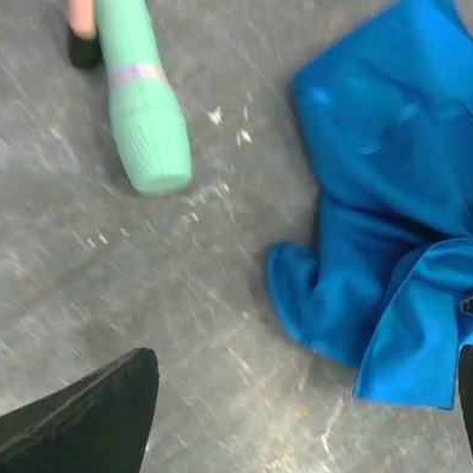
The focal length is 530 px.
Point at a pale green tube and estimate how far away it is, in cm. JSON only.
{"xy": [148, 121], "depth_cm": 30.7}
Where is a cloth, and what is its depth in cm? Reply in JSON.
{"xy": [404, 99], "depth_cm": 37.9}
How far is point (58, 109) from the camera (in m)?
0.328
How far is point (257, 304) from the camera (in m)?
0.365
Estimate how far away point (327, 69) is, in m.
0.373
